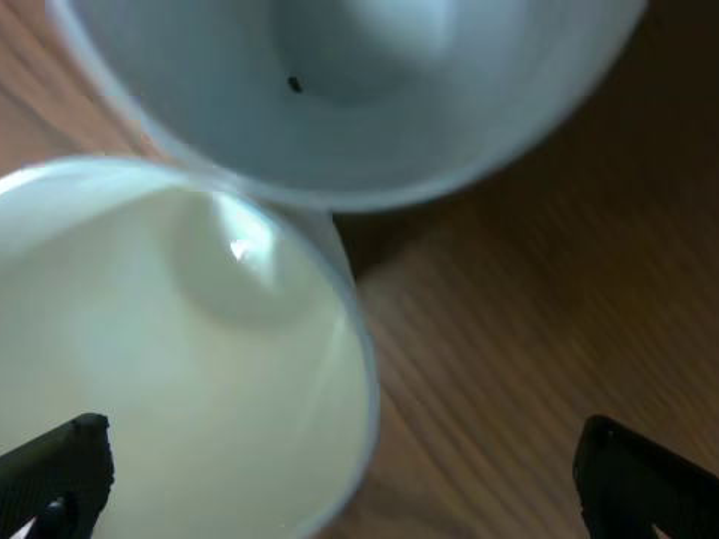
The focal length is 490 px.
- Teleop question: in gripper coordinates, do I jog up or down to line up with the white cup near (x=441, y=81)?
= up
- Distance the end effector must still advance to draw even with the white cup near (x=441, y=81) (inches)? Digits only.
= 2.9
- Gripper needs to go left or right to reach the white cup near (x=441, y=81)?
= right
